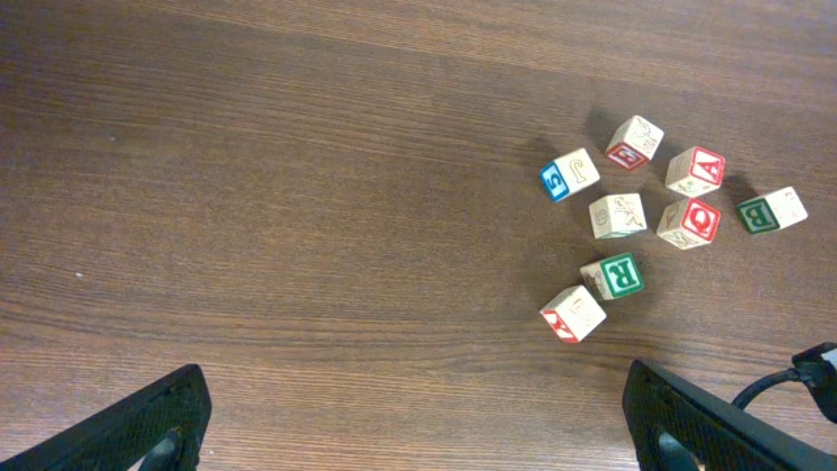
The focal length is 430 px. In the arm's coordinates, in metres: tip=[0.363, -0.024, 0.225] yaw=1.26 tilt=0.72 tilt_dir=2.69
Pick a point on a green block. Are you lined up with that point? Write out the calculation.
Green block: pixel (620, 268)
Where the gripper would land if it went straight down: (379, 357)
Offset right in the image: about 0.183 m
Offset up in the image: about 0.068 m
Image right, in the arm's axes = (cos(yaw), sin(yaw)) = (cos(1.26), sin(1.26)) = (0.306, 0.952)
Image up, in the arm's axes = (-sin(yaw), cos(yaw)) = (-0.952, 0.306)
Move = offset right * image right + offset up * image up = 0.183 * (0.306, 0.952) + 0.068 * (-0.952, 0.306) = (-0.009, 0.195) m
New position = tip + move = (0.363, -0.024) + (-0.009, 0.195) = (0.354, 0.171) m
Distance to move = sqrt((-0.009)^2 + 0.195^2) = 0.195 m
Lined up (within 0.02 m)? 0.195 >= 0.02, so no
